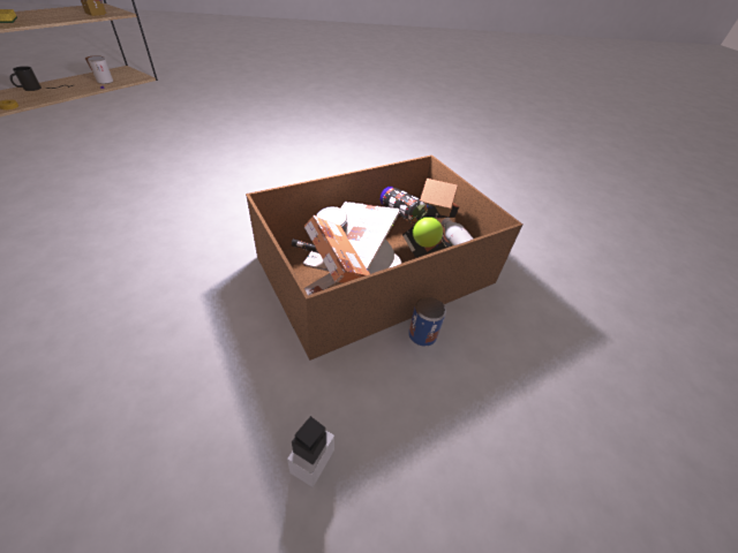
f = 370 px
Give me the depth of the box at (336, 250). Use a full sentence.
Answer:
Looking through the camera, the box at (336, 250) is about 811 mm away.
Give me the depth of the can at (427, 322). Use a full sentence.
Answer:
Looking through the camera, the can at (427, 322) is about 853 mm away.
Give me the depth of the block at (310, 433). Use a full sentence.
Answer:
Looking through the camera, the block at (310, 433) is about 611 mm away.
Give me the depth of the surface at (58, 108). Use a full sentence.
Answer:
Looking through the camera, the surface at (58, 108) is about 1687 mm away.
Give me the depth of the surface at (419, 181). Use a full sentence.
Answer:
Looking through the camera, the surface at (419, 181) is about 1229 mm away.
